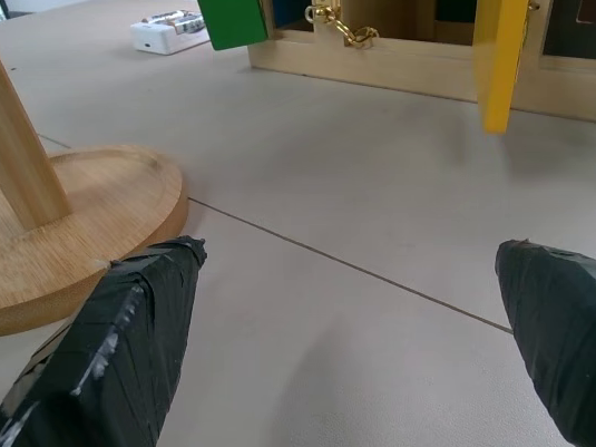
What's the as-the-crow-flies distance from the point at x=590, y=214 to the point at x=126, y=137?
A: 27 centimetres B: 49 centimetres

A

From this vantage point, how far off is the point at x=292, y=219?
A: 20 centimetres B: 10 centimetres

A

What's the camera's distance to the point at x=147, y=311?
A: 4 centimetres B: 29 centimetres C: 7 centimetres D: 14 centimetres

C

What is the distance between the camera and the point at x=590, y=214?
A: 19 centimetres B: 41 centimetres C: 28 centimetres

A

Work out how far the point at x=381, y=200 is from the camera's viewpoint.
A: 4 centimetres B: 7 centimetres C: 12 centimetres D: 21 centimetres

D

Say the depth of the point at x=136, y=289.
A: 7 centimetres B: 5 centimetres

A

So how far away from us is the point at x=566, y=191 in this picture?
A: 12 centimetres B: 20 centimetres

B

